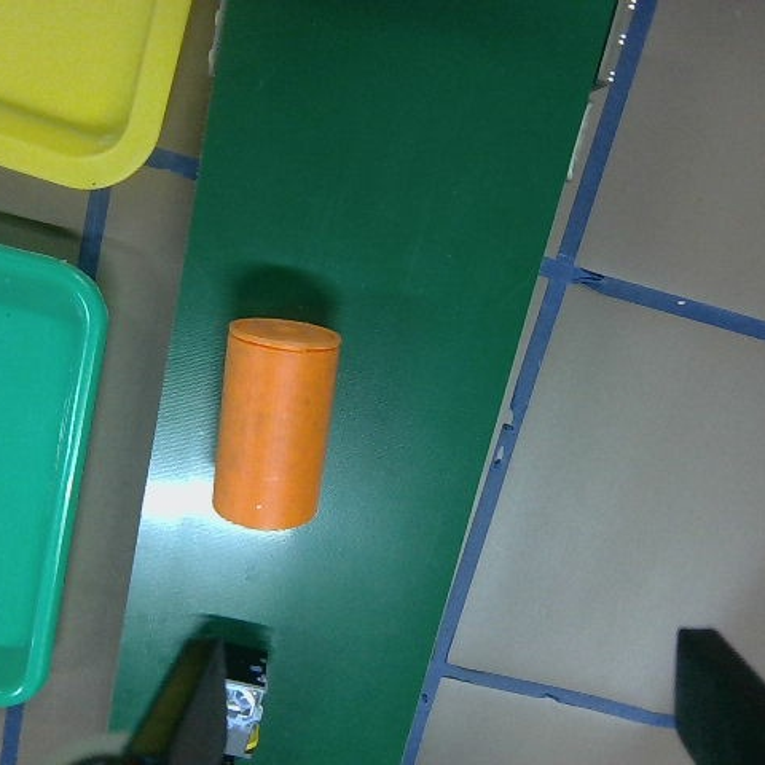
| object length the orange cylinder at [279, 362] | 0.088 meters |
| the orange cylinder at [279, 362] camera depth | 0.287 meters |
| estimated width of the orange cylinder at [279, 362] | 0.044 meters |
